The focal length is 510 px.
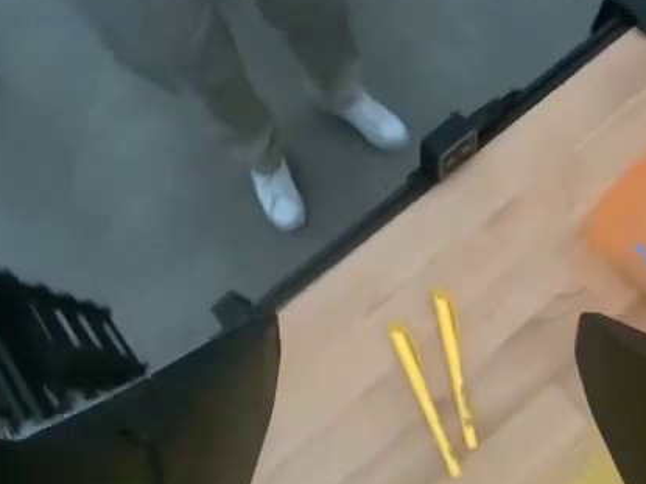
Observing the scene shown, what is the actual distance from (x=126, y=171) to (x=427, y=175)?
124.8 centimetres

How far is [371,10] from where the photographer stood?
150.3cm

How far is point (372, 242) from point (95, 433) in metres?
0.412

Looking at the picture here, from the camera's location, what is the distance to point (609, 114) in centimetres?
46.1

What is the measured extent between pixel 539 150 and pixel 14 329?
0.526 metres

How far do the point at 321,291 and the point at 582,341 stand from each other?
1.202 feet

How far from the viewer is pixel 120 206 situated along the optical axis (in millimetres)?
1491

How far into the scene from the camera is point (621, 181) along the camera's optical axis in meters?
0.439

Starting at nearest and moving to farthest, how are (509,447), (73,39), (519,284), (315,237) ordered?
(509,447)
(519,284)
(315,237)
(73,39)

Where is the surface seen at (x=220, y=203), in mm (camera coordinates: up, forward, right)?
(107, 1437, -278)

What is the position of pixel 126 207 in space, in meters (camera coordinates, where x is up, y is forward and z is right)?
(0.095, 1.488, -0.544)

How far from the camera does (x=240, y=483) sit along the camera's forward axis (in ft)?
0.282

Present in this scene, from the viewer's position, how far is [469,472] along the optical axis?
396 millimetres

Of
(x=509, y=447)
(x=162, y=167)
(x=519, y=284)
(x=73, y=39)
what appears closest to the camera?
(x=509, y=447)

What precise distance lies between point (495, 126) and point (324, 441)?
329 mm

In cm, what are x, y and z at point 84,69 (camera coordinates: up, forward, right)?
(53.2, 165.0, -72.6)

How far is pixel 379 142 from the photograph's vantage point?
1.355 metres

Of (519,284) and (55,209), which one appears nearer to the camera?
(519,284)

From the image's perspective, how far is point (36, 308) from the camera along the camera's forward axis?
538 mm

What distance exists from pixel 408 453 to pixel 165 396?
0.384 meters

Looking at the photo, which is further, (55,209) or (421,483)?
(55,209)

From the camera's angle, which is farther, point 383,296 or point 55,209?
point 55,209

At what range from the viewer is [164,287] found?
4.581 ft
